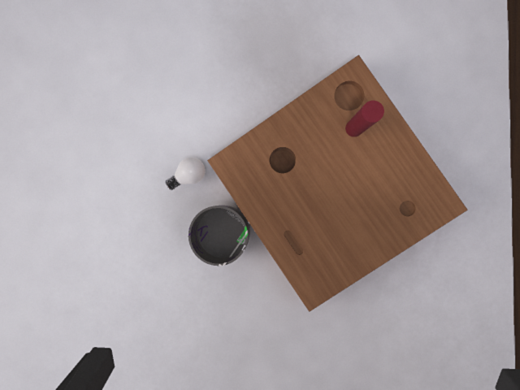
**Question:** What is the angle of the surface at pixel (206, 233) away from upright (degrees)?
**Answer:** 90°

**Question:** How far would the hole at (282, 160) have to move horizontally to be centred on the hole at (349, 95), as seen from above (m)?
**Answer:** 0.095 m

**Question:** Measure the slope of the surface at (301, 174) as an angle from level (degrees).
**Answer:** 0°

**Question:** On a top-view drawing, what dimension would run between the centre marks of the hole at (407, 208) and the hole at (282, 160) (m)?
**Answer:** 0.136 m

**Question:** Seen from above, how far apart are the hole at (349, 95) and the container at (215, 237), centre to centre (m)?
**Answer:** 0.200 m

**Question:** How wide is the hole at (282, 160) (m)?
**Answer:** 0.028 m

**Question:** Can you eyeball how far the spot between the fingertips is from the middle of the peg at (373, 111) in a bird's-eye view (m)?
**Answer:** 0.133 m

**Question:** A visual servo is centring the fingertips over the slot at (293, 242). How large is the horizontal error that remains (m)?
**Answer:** 0.007 m

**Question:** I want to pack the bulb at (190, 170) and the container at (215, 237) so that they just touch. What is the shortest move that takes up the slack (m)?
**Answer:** 0.032 m

